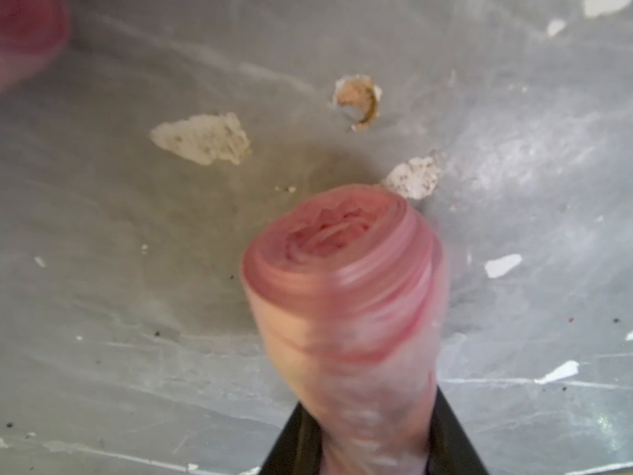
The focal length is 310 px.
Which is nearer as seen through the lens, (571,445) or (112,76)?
(112,76)

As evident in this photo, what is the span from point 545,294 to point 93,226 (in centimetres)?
13.0

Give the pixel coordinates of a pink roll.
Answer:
(343,288)

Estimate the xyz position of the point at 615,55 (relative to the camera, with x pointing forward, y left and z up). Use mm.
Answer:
(53, -61, 35)

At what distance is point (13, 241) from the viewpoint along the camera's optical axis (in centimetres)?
10.2

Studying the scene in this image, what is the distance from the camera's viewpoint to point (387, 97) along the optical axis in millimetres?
65

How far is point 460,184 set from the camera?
0.07 meters

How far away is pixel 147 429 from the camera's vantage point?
0.495 ft

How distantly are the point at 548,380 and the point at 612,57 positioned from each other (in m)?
0.10

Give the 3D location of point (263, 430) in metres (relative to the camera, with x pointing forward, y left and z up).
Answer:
(0.143, 0.021, -0.076)

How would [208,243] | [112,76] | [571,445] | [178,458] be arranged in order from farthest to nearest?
[178,458] > [571,445] > [208,243] > [112,76]

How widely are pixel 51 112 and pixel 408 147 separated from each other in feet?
0.27

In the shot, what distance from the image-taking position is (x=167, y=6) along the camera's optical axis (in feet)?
0.21

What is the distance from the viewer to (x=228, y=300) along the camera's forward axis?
0.341 ft

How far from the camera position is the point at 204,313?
4.27 inches

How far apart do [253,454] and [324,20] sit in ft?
0.54

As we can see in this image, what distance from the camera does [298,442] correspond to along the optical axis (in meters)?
0.07

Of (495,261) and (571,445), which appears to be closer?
(495,261)
